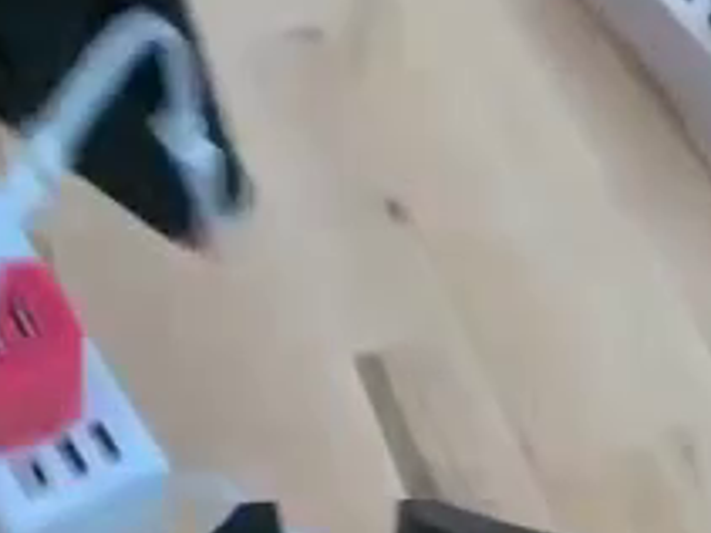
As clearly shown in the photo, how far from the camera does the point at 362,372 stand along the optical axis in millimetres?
377

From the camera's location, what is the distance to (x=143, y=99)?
0.755ft

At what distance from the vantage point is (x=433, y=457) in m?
0.364

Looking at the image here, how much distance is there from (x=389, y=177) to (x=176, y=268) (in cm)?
9.5

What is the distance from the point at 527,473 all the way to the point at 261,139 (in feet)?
0.536

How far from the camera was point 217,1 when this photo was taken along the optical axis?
1.553 ft

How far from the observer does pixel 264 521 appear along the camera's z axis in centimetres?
9.6

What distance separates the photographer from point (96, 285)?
0.375m

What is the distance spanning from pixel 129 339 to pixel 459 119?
17.2 cm

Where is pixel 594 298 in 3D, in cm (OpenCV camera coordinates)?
(8.6, 1.3, 41.8)

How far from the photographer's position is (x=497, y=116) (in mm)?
464

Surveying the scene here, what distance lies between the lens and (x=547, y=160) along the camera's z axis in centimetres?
45.5

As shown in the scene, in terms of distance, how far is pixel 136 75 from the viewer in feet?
0.755

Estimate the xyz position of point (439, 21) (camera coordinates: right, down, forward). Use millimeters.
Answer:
(34, -105, 491)

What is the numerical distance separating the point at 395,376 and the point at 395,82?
0.465 feet

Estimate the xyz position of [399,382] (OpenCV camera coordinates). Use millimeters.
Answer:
(14, 40, 378)

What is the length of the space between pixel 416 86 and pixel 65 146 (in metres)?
0.250
